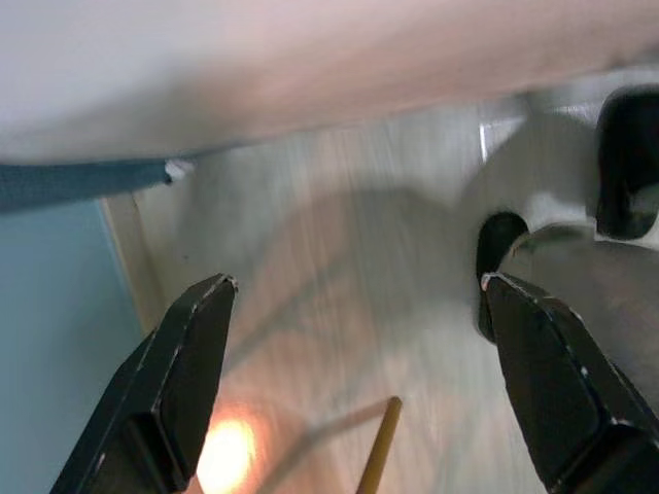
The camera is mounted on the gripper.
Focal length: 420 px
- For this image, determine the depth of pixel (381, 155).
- 58.2 centimetres.
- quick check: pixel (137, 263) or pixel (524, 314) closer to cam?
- Pixel (524, 314).
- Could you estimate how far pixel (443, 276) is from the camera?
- 60.5 centimetres.
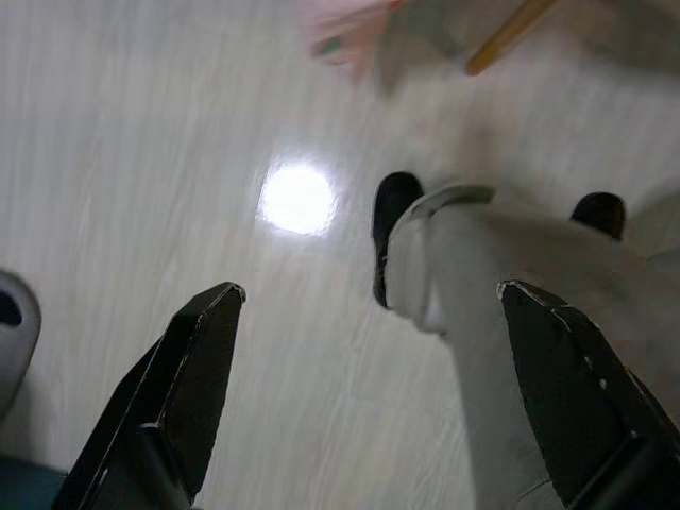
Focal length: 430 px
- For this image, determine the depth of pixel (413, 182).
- 62.6 centimetres.
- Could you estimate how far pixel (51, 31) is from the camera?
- 63.2 centimetres.
